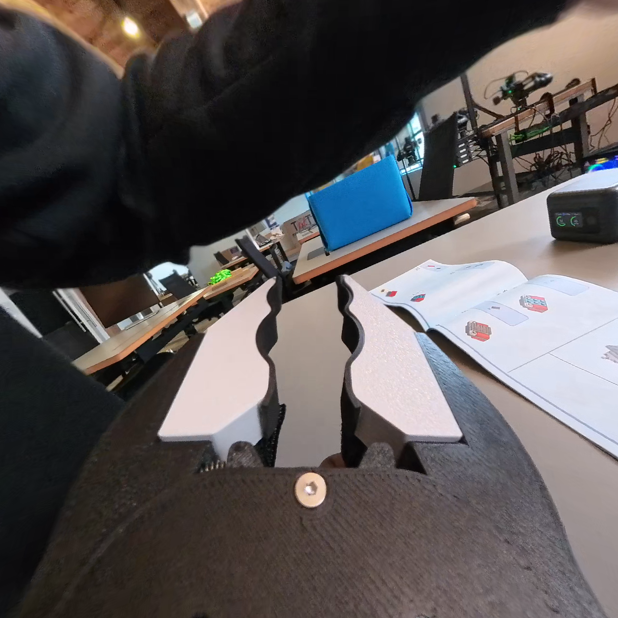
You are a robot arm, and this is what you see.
I want to know how far the spot at pixel 303,287 is from the spot at pixel 382,221. (Unit: millimeters) Digits only.
551

What's the distance from my viewpoint to the spot at pixel 303,287 (millimeters)? Digits only.
1500

Along the viewing direction, how far away is the spot at pixel 479,250 (millimeters)? Digits only.
421

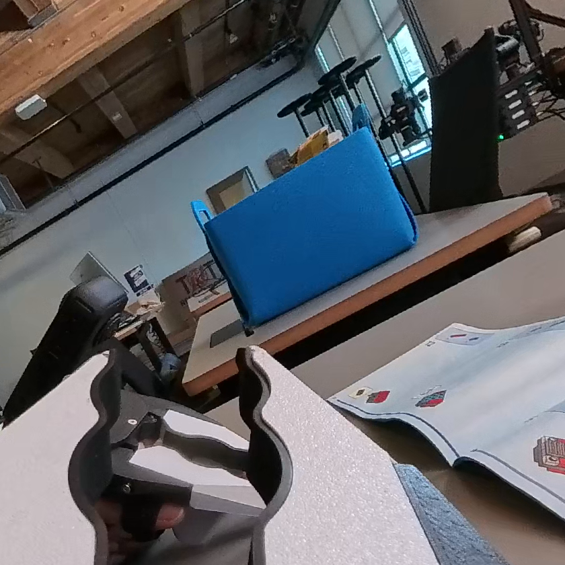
I want to know how far the spot at pixel 250,374 is from the spot at pixel 283,186. (Unit: millimeters) Digits only.
1140

What's the distance from my viewpoint to the spot at pixel 255,288 (millimeters)? Digits only.
1260

Along the viewing direction, how far away is the spot at pixel 494,126 (millimeters)? Digits only.
1379

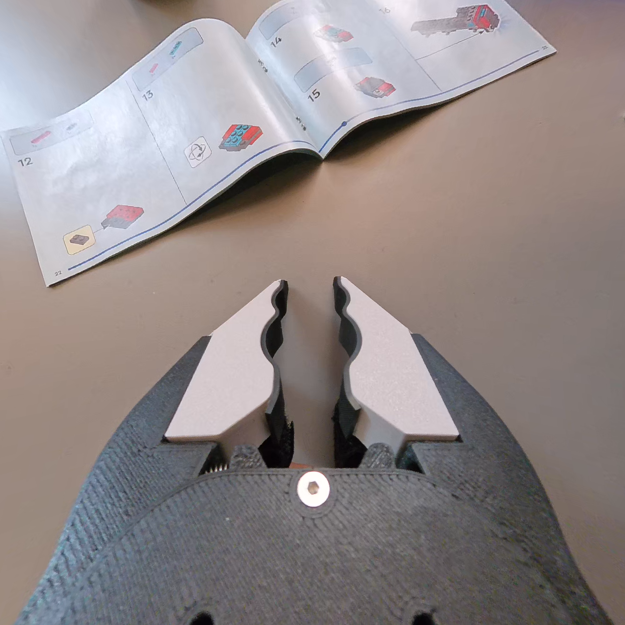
I want to know how far the spot at pixel 326,146 is from the spot at pixel 435,341. (Unit: millimeters) Digits only.
137

What's the distance from my viewpoint to the spot at pixel 251,108 (millimeters)? Digits only.
161

Along the viewing direction, how far away is the spot at pixel 492,91 (millimeters)? Digits only.
182

